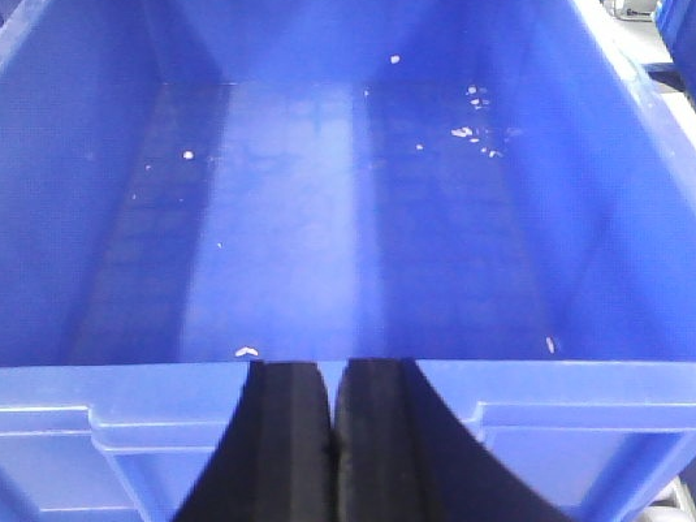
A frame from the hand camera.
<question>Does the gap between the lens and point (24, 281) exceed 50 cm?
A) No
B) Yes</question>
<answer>A</answer>
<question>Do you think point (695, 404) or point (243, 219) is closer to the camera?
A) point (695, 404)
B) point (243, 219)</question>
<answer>A</answer>
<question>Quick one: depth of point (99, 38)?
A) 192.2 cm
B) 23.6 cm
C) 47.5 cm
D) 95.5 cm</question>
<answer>C</answer>
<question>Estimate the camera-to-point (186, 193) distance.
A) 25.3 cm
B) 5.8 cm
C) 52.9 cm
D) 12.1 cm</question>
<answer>C</answer>
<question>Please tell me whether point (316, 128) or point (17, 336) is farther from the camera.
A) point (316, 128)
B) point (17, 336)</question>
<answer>A</answer>
